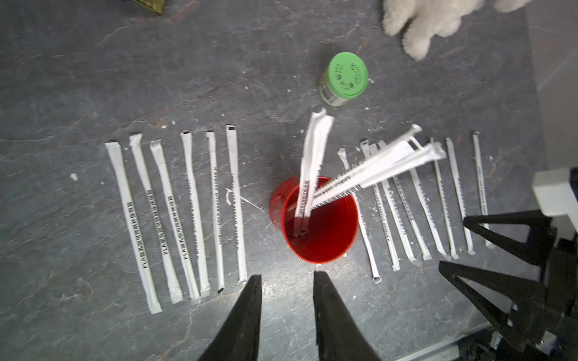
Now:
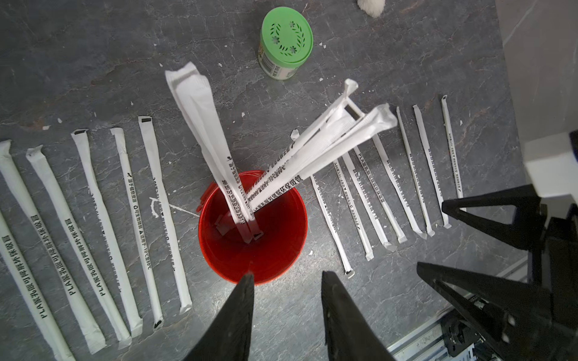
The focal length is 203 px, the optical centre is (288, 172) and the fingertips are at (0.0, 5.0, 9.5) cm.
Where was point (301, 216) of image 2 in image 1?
[353, 219]
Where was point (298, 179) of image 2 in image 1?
[358, 187]
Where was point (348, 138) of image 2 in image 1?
[406, 162]
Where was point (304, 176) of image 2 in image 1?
[365, 187]
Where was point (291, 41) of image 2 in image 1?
[350, 79]
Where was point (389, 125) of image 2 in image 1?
[439, 156]
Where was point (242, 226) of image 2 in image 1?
[298, 220]
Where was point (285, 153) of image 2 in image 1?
[354, 167]
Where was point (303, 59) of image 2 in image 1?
[358, 93]
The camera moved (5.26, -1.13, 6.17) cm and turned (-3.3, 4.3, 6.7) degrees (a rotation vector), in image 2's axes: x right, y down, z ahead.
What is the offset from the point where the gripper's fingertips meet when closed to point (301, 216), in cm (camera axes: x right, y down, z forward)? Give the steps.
Match in image 1: (353, 219)
Lens distortion: small
Without the rotation = (353, 219) rotated by (3.3, -4.3, -6.7) degrees = (340, 199)
Shift in x = 340 - 301 = 39 px
Pixels from centre = 340 - 288 = 52 px
Depth = (focal length * move right - pixels from centre * move ahead) / shift = (203 * 5.26 - 52 * 6.17) / 39 = (1067.78 - 320.84) / 39 = 746.94 / 39 = 19.2 cm
Right of the camera: about 1.2 cm
Down from the camera: about 3.9 cm
From the fingertips = (right, down, depth) - fingertips = (1.2, 3.9, 19.2) - (0.0, 5.0, 9.5) = (1.2, -1.1, 9.7) cm
Is that point where the fingertips would close? no
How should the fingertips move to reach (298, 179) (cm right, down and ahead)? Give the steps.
Match in image 1: (358, 187)
Lens distortion: small
Without the rotation = (358, 187) rotated by (3.3, -4.3, -6.7) degrees = (342, 168)
Shift in x = 342 - 298 = 44 px
Pixels from centre = 342 - 288 = 54 px
Depth = (focal length * move right - pixels from centre * move ahead) / shift = (203 * 5.26 - 54 * 6.17) / 44 = (1067.78 - 333.18) / 44 = 734.6 / 44 = 16.7 cm
Right of the camera = (x - centre x) * depth / focal length = (298 - 288) * 16.7 / 203 = 0.8 cm
Down from the camera = (y - centre y) * depth / focal length = (179 - 172) * 16.7 / 203 = 0.6 cm
From the fingertips = (right, down, depth) - fingertips = (0.8, 0.6, 16.7) - (0.0, 5.0, 9.5) = (0.8, -4.4, 7.2) cm
Is that point where the fingertips would close? no
